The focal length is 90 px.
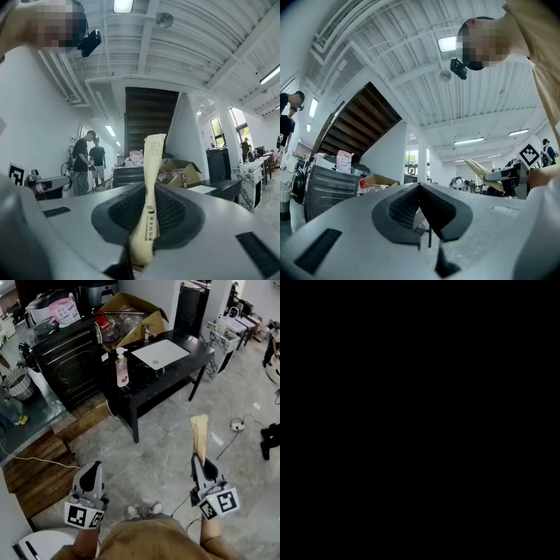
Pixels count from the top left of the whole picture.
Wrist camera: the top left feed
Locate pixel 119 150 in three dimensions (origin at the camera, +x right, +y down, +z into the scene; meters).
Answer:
(-0.971, 0.523, 4.167)

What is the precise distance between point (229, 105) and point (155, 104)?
247.6 cm

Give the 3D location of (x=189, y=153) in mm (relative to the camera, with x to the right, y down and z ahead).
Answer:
(1113, 308, 1788)

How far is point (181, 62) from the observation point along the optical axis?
1261 mm

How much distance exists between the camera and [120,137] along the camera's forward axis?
15.607ft

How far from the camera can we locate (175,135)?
2.43 m

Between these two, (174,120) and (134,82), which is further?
(174,120)

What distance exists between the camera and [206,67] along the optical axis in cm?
122.5

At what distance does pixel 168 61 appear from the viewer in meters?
1.28

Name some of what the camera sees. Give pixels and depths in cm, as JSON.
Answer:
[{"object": "toiletry tube", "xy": [149, 189], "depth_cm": 10.3}]

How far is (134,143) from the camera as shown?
308.3cm

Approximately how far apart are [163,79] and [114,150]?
3571 mm

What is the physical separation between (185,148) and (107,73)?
2.42 meters

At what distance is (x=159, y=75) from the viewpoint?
1.53m

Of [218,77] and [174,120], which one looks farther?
[174,120]

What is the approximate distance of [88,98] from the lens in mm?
1890

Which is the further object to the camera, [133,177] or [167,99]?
[167,99]

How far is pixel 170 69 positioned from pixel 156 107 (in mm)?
962
